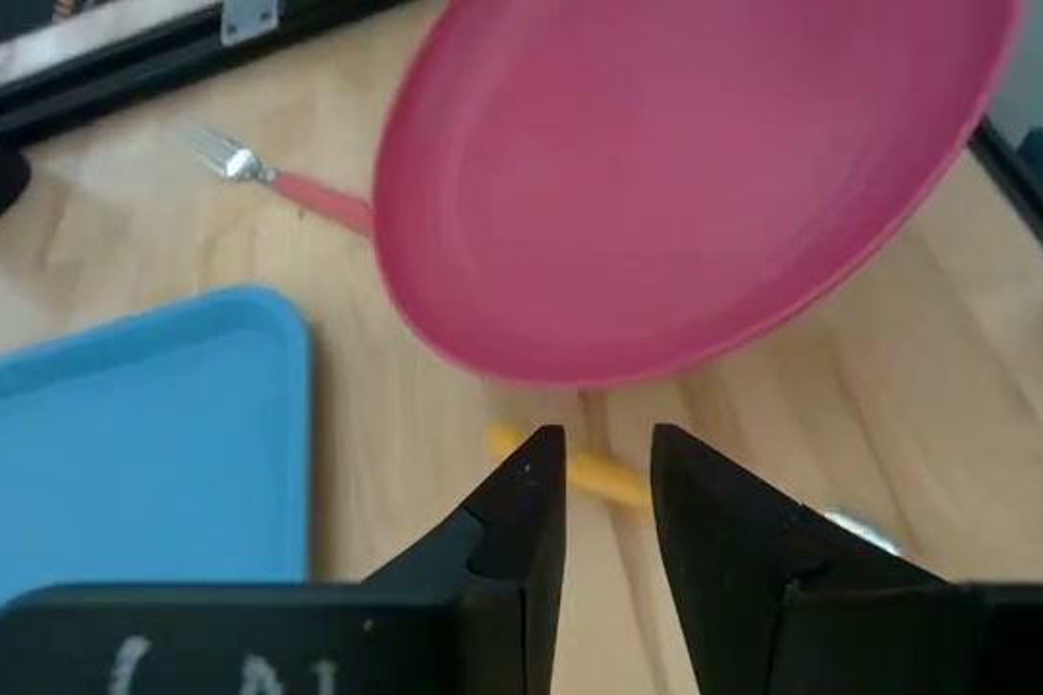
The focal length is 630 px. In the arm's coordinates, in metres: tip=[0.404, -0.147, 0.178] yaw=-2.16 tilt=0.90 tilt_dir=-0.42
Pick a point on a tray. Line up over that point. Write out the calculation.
Tray: pixel (118, 437)
Spot straight below the gripper: (667, 613)
Error right in the image: about -0.313 m
Error up in the image: about 0.107 m
Image right, in the arm's axes = (cos(yaw), sin(yaw)) = (cos(-2.16), sin(-2.16)) = (-0.556, -0.831)
Image up, in the arm's axes = (-sin(yaw), cos(yaw)) = (0.831, -0.556)
Move = error right * image right + error up * image up = -0.313 * (-0.556, -0.831) + 0.107 * (0.831, -0.556) = (0.263, 0.201) m
Target = tip + move = (0.404, -0.147) + (0.263, 0.201) = (0.667, 0.054) m
Distance to move = sqrt(0.263^2 + 0.201^2) = 0.331 m
Lined up already (within 0.02 m)? 0.331 >= 0.02, so no
